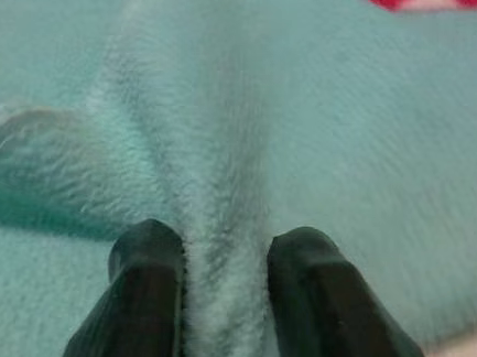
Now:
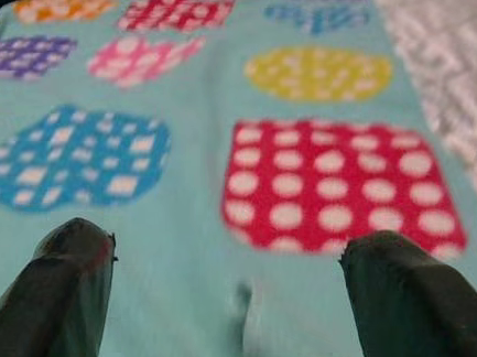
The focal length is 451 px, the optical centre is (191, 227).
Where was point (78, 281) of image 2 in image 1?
on the gripper
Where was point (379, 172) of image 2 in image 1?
out of view
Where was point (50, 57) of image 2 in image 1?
out of view
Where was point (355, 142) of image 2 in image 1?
out of view
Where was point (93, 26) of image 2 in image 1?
out of view
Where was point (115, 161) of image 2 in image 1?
out of view
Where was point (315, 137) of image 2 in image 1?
out of view
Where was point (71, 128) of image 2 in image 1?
out of view
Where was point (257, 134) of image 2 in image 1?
out of view
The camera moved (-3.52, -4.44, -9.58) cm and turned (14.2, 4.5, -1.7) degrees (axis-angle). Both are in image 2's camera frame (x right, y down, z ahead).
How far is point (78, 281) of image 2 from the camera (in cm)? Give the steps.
Same point in image 1: it moves with the camera, so can't triangulate
Depth ≈ 7.3 cm
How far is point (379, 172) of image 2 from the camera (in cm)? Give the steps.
Same point in image 1: out of view, so can't triangulate
Depth ≈ 29.3 cm
